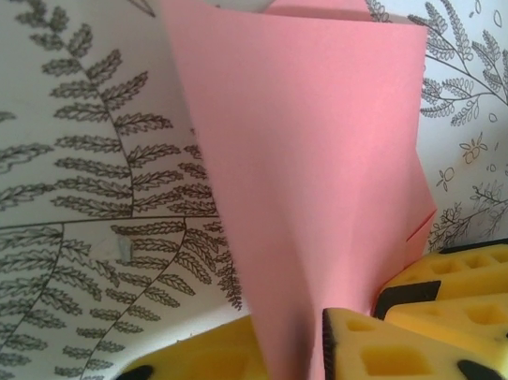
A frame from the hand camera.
forward reach from fingertips to the pink paper sheet at pixel column 305, row 105 - 2.0cm
vertical aim offset for the pink paper sheet at pixel column 305, row 105, gripper frame - Up: 5.1cm
